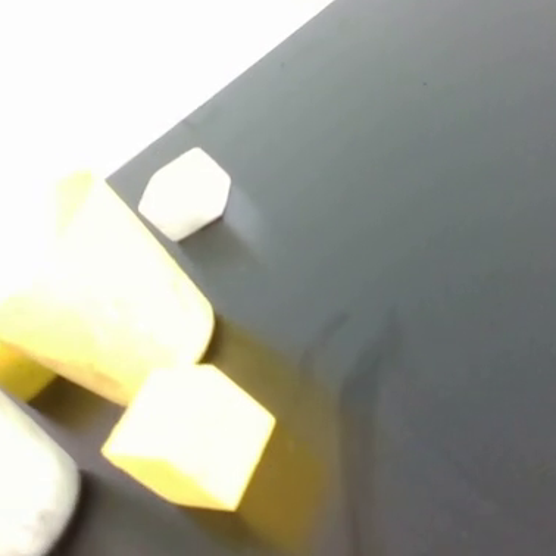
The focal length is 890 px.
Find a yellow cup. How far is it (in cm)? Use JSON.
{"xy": [74, 284], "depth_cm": 31.5}
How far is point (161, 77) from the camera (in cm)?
57.7
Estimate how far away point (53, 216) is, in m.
0.37
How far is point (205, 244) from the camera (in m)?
0.42
